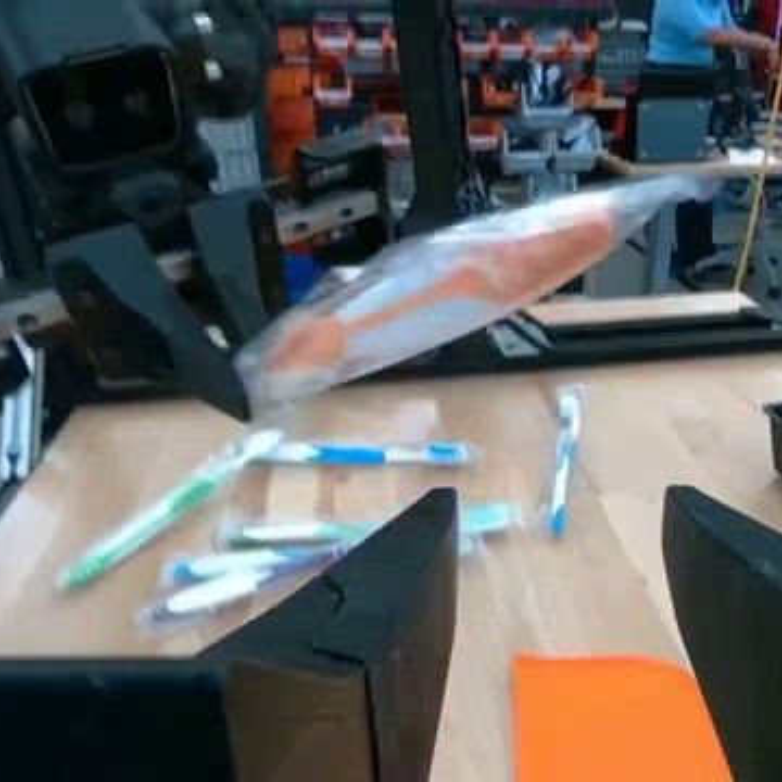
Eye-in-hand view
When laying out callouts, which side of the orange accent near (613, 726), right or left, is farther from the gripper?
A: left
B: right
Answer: B
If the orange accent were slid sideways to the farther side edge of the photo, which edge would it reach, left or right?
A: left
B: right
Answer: A
